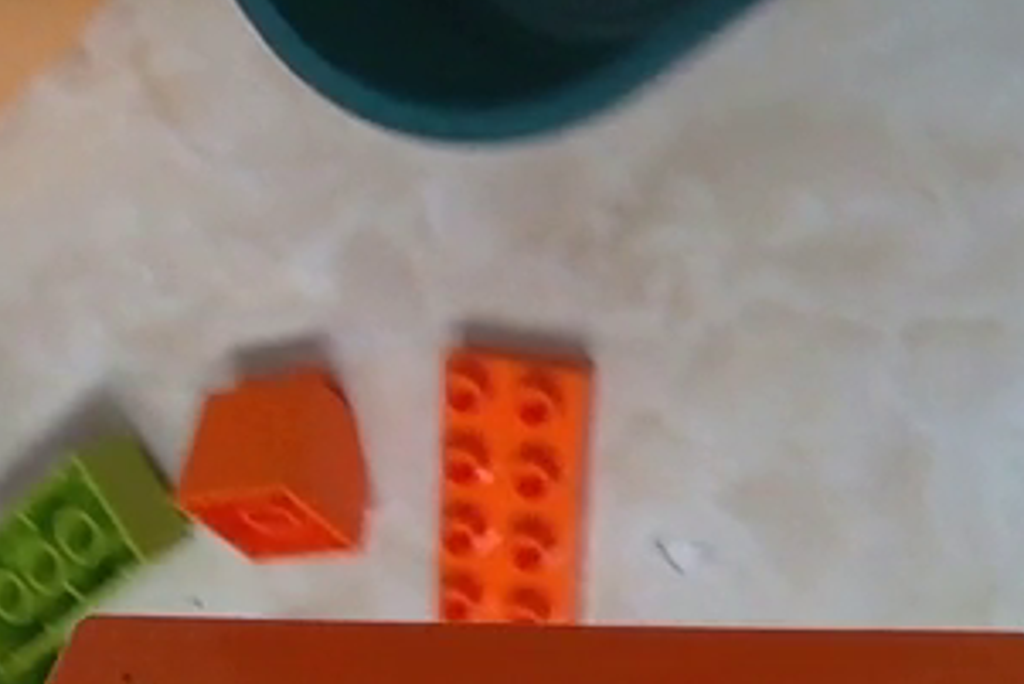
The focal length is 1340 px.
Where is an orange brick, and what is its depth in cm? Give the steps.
Position in the image: (512, 410)
Endpoints: (439, 483), (582, 489)
Span in pixels = √((582 − 439)² + (489 − 483)²) = 143 px
Physical span ≈ 3.1 cm
Depth = focal length × physical span ÷ span in pixels = 1340 × 3.1 ÷ 143 = 29.0 cm
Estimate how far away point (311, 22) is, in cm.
22.4
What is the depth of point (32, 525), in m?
0.331
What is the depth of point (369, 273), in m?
0.299
